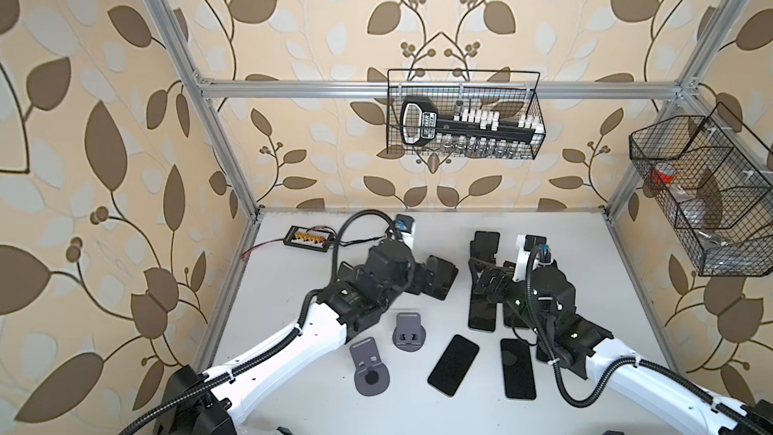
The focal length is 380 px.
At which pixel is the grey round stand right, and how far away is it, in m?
(409, 335), 0.900 m
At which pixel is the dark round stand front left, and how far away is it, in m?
(372, 376), 0.877 m
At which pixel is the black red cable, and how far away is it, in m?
(277, 240), 1.144 m
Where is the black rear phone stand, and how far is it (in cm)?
(483, 247), 104.3 cm
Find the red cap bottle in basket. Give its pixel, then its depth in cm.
(666, 173), 89.6 cm
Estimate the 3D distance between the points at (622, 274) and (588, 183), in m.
0.302
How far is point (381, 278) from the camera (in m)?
0.579
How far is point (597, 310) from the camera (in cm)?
99.5
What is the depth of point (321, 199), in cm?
124.2
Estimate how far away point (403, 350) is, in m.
0.925
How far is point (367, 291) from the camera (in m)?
0.585
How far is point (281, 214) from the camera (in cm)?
123.7
